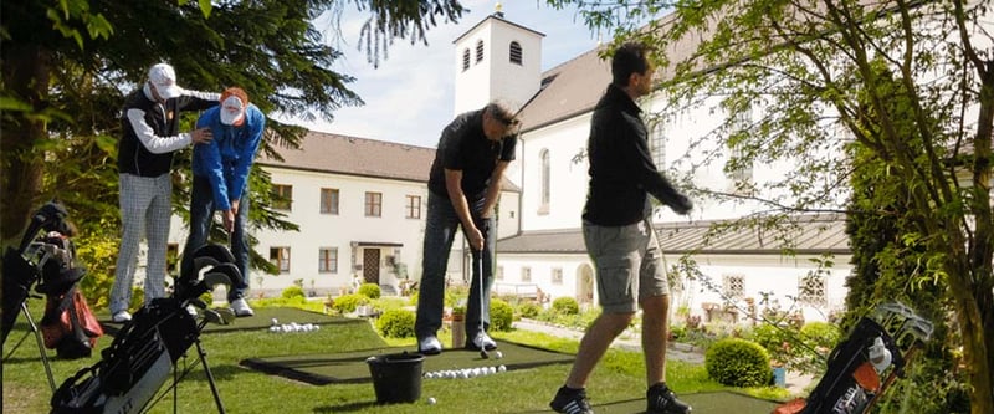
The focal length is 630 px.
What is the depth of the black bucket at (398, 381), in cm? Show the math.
Opposite edges: (365, 361), (423, 361)
Actual size ≈ 24.2 cm
Apparent size = 423 − 365 = 58 px
Depth = focal length × actual size / apparent size = 630 × 24.2 / 58 = 262.9 cm
